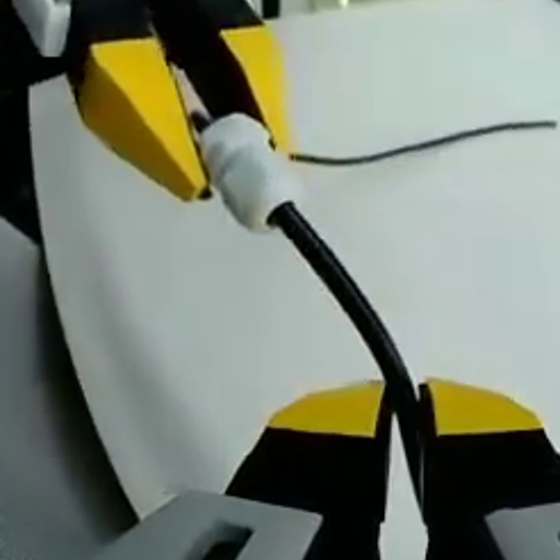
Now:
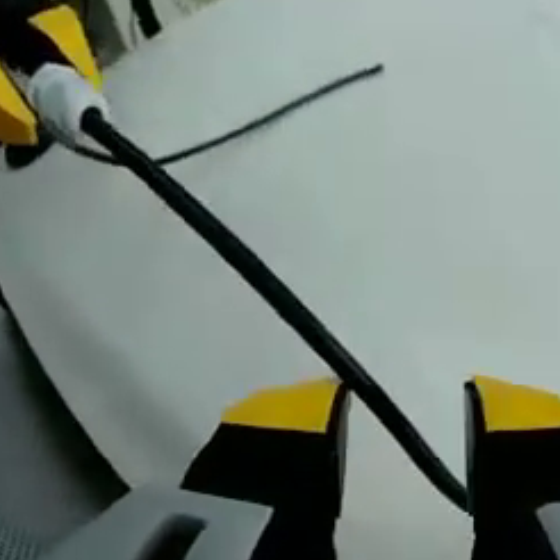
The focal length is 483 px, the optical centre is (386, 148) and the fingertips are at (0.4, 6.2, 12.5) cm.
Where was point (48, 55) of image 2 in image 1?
[240, 101]
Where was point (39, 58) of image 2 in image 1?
[229, 102]
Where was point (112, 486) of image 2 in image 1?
[106, 477]
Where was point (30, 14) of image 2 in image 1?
[224, 27]
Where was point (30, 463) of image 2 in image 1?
[24, 423]
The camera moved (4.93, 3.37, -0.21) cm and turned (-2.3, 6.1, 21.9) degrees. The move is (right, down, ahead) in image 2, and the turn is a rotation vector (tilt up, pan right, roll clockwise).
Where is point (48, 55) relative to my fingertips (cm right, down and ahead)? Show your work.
Same point in image 1: (240, 101)
Lens distortion: too large to triangulate
Depth ≈ 14.5 cm
Right of the camera ≈ -12.5 cm
Down from the camera ≈ -3.5 cm
Offset = (right, down, depth) - fingertips = (-12.5, -3.5, 14.5) - (0.4, 6.2, 12.5) = (-12.9, -9.7, 2.0) cm
Would the fingertips close on that exact spot? no
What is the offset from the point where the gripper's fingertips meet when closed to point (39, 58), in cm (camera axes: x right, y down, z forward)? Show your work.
Same point in image 1: (229, 102)
Lens distortion: too large to triangulate
Depth ≈ 14.6 cm
Right of the camera ≈ -13.1 cm
Down from the camera ≈ -3.4 cm
Offset = (right, down, depth) - fingertips = (-13.1, -3.4, 14.6) - (0.4, 6.2, 12.5) = (-13.5, -9.6, 2.1) cm
Would the fingertips close on that exact spot? no
